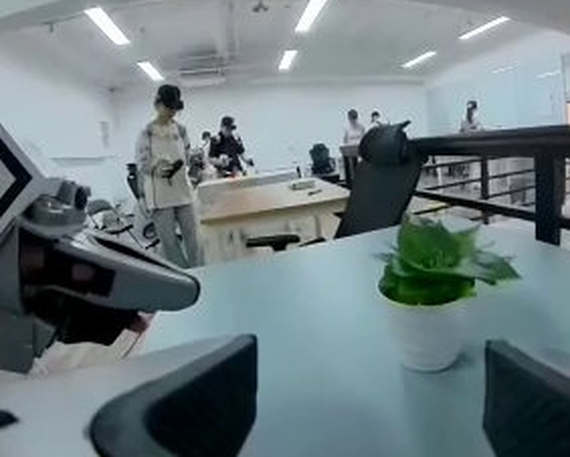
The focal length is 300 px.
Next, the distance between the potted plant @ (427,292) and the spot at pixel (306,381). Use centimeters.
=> 17.2 cm.
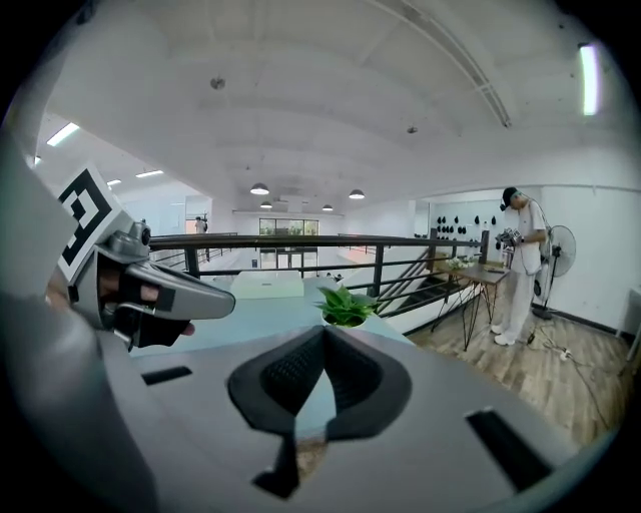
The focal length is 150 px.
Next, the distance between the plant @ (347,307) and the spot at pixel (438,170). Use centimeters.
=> 435.0 cm.
